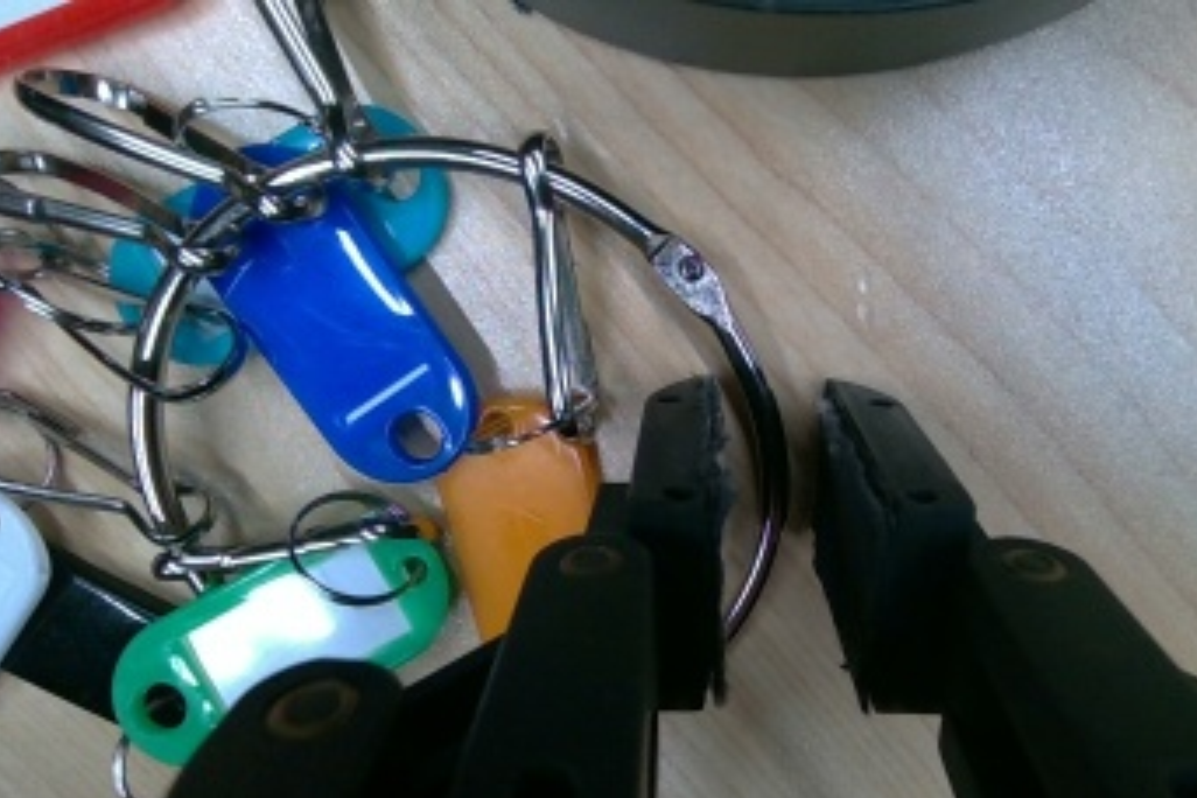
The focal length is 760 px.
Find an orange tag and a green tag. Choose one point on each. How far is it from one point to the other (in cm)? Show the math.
Orange tag: at (519, 491), depth: about 10.5 cm
Green tag: at (260, 624), depth: about 10.9 cm
Difference across the image: about 4.3 cm
Depth difference = 10.9 - 10.5 = 0.4 cm
Total distance = sqrt(difference across the image^2 + depth difference^2) = sqrt(4.3^2 + 0.4^2) = 4.3 cm
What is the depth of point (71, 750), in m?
0.120
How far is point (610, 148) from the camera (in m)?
0.099
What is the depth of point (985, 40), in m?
0.089
